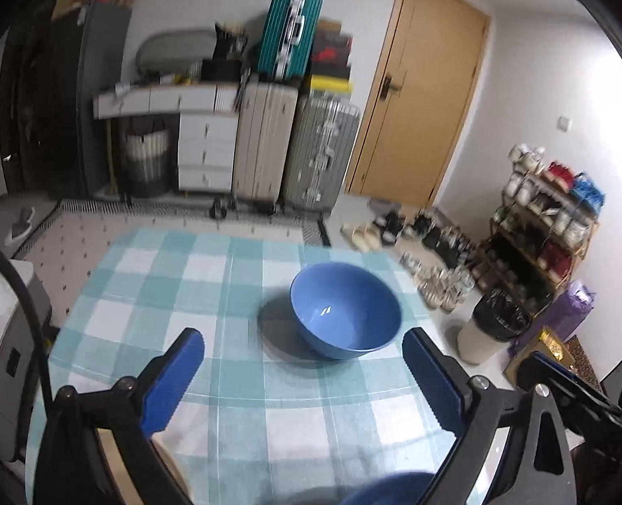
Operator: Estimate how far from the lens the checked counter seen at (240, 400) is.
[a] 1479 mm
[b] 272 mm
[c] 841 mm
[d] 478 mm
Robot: b
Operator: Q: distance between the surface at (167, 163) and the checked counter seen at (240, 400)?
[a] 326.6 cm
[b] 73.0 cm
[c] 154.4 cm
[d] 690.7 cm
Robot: c
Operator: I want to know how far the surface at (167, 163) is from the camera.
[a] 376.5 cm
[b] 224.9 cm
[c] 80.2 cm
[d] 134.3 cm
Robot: d
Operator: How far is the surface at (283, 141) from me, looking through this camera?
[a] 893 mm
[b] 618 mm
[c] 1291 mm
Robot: c
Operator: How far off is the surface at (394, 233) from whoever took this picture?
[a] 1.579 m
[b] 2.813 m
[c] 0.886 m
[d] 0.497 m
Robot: a
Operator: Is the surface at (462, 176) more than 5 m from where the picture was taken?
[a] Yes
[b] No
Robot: b
